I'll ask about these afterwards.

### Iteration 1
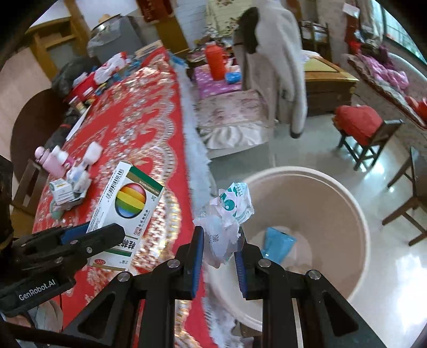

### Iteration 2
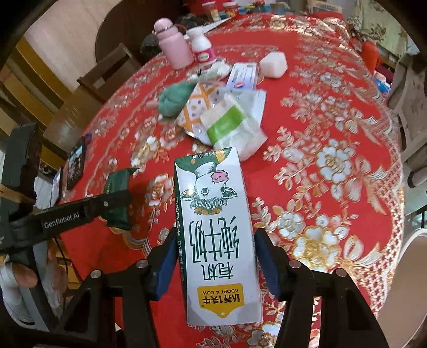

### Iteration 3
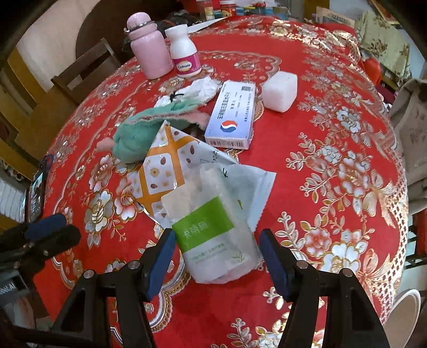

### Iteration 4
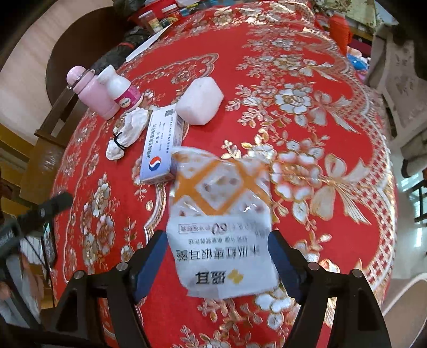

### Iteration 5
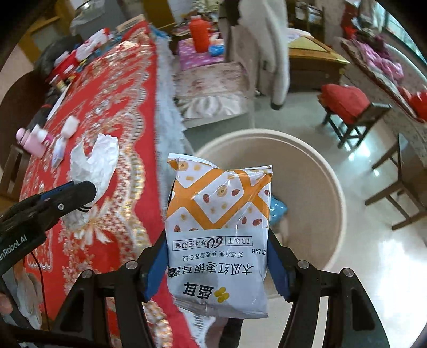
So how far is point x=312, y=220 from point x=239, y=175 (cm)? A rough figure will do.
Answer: 25 cm.
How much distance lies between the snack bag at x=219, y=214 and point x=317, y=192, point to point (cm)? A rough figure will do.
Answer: 23 cm.
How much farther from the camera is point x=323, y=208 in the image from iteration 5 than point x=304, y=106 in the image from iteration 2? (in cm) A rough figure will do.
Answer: 4 cm.
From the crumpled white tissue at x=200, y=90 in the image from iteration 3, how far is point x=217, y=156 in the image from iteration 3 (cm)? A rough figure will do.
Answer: 14 cm.
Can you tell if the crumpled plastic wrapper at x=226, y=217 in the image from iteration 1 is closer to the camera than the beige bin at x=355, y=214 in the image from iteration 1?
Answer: Yes.
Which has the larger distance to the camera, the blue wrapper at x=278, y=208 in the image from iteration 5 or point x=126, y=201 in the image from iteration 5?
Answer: The blue wrapper at x=278, y=208 in the image from iteration 5.
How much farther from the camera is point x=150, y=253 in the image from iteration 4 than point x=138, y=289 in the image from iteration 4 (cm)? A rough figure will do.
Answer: 2 cm.
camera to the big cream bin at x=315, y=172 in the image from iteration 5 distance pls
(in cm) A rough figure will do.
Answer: 24 cm.
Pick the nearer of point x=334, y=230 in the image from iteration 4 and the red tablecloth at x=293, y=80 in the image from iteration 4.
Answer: Point x=334, y=230 in the image from iteration 4.
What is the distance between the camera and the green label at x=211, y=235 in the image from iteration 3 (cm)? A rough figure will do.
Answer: 11 cm.
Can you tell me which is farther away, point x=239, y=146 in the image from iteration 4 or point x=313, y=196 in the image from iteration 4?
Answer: Point x=239, y=146 in the image from iteration 4.
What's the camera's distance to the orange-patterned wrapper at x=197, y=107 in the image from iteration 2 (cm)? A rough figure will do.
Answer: 20 cm.
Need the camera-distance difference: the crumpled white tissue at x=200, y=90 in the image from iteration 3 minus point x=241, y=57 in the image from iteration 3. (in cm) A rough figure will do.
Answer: -8 cm.
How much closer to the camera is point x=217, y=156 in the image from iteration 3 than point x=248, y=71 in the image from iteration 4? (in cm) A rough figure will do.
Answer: 9 cm.
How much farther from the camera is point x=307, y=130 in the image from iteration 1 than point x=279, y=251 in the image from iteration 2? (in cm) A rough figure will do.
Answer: 108 cm.
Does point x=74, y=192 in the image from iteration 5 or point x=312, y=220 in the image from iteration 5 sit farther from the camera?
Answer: Point x=312, y=220 in the image from iteration 5.
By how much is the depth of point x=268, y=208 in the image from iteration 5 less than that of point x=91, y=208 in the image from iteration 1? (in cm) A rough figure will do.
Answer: 17 cm.
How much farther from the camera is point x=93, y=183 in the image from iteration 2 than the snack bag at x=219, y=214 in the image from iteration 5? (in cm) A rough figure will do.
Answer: 17 cm.
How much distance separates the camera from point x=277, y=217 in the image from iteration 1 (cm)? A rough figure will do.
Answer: 40 cm.
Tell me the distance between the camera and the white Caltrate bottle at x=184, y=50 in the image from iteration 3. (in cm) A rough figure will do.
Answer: 20 cm.
